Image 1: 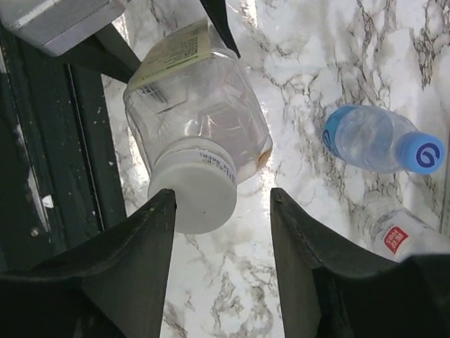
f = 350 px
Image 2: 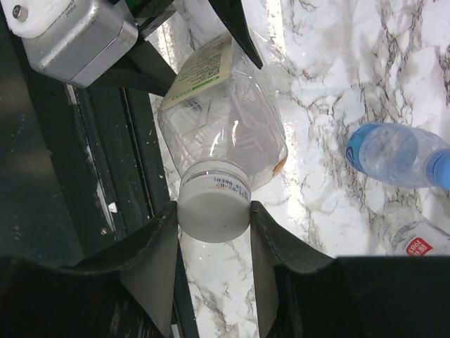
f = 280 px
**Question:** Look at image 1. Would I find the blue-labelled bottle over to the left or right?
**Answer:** right

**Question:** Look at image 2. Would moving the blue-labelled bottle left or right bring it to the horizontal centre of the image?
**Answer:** left

